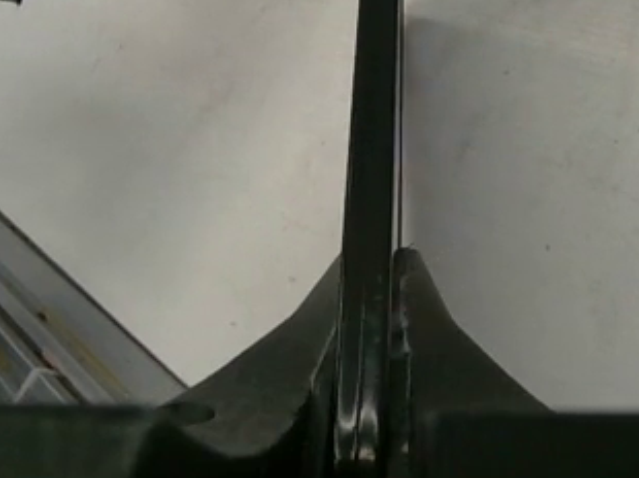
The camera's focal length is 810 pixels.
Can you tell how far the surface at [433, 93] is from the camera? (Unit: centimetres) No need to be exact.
37
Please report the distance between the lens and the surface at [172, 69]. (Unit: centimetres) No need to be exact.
50
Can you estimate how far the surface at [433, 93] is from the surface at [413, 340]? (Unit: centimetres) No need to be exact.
29
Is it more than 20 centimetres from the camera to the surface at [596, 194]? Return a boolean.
True
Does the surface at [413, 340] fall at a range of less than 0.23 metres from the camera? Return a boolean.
True
